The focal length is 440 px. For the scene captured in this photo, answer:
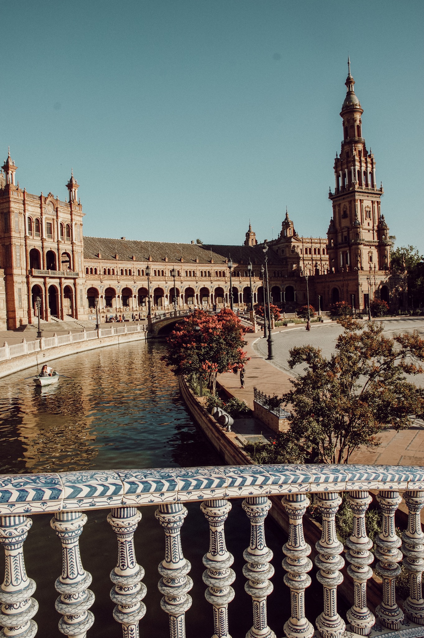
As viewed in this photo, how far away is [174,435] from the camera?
16328 mm

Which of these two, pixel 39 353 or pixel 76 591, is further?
pixel 39 353

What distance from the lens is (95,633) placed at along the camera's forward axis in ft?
21.9

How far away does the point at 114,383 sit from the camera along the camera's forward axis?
25438 millimetres

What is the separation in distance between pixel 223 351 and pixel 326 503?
53.8 ft

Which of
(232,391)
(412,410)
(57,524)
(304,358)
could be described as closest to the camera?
(57,524)

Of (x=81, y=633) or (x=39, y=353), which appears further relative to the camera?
(x=39, y=353)

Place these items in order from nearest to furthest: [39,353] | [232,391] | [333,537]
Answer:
1. [333,537]
2. [232,391]
3. [39,353]

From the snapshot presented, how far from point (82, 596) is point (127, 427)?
600 inches

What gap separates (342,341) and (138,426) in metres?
10.3

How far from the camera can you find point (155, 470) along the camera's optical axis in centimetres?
271

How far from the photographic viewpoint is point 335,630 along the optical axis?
2986 mm

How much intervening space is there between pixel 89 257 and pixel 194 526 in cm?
6846

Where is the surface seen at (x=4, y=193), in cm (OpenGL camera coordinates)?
(-2457, 1481, -5262)

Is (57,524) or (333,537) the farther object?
(333,537)

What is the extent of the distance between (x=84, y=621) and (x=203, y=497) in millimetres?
962

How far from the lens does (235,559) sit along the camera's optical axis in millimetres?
8758

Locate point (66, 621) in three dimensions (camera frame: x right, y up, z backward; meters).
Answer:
(-0.82, -1.70, -2.51)

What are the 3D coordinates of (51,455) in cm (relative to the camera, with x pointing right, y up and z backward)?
(-524, -443, -1445)

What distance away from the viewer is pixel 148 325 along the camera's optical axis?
179 feet

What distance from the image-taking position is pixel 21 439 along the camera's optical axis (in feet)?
53.0

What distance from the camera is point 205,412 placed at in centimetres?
1638

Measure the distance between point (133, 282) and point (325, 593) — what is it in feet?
245
